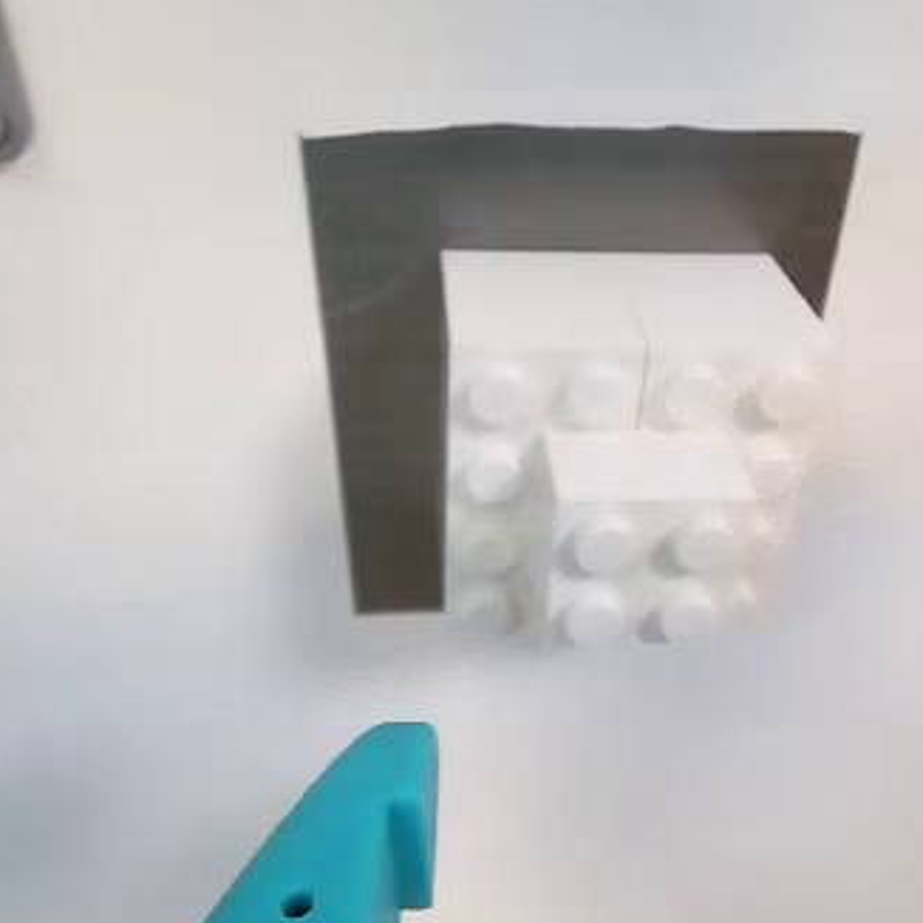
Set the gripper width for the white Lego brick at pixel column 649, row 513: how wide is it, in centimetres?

1.8

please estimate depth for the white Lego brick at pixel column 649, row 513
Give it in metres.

0.075

